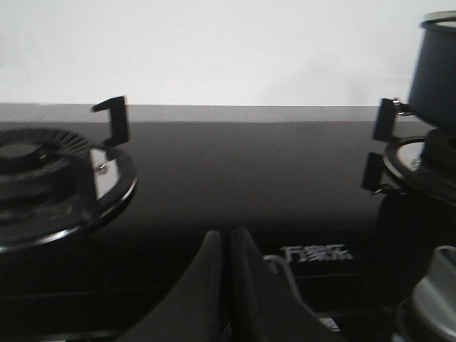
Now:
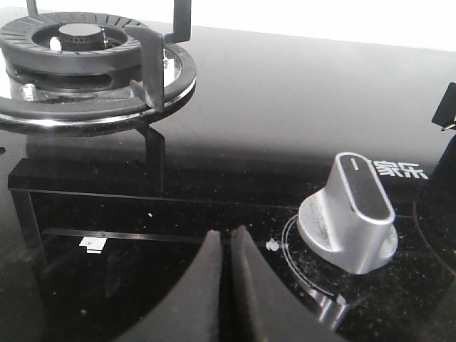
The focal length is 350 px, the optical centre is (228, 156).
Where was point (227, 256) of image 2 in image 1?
on the gripper
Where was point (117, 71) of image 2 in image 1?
[54, 187]
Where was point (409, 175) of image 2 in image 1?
[335, 258]
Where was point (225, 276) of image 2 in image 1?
on the gripper
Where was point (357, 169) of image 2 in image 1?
hidden
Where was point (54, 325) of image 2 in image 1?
out of view
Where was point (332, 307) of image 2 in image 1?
out of view
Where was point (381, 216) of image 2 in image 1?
hidden
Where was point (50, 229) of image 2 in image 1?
out of view
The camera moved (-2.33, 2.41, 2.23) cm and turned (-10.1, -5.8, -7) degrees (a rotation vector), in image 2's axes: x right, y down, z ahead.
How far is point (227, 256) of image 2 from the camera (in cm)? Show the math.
Same point in image 1: it moves with the camera, so can't triangulate
Depth ≈ 9.9 cm
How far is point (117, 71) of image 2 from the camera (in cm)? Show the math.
Same point in image 1: (54, 187)
Lens distortion: small
Corrected for the turn = (54, 187) rotated by (10.1, 5.8, 7) degrees = (97, 107)
Disparity in y = 107 − 71 = 36 px
Pixels from centre = 107 − 156 = -49 px
Depth = (focal length × move down − pixels from centre × move ahead) / disparity = (350 × 2.41 − (-49) × 2.23) / 36 = (843.5 − (-109.27)) / 36 = 952.77 / 36 = 26.5 cm
